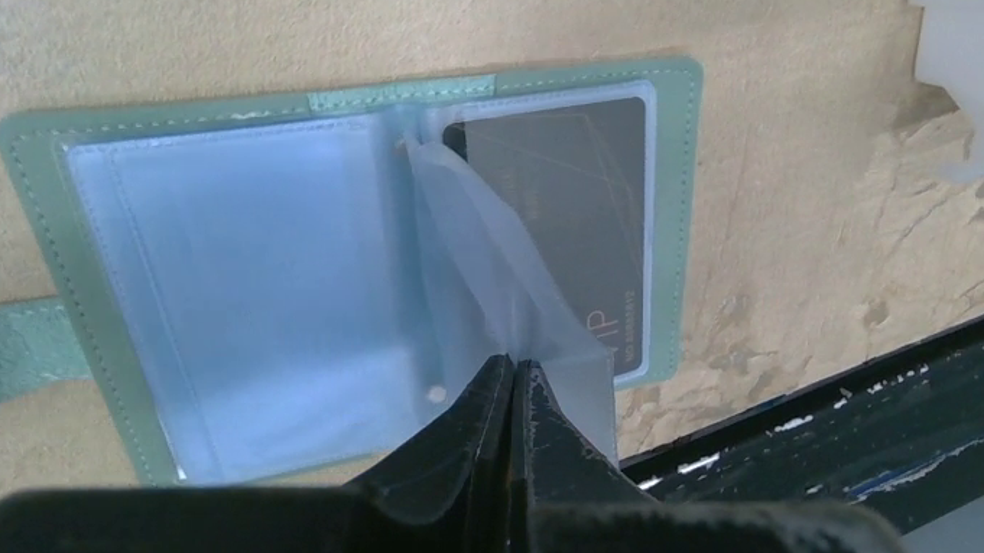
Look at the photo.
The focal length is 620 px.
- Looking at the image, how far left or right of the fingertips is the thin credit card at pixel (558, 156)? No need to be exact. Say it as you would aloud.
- One centimetre right.
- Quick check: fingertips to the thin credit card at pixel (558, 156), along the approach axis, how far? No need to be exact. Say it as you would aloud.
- Five centimetres.
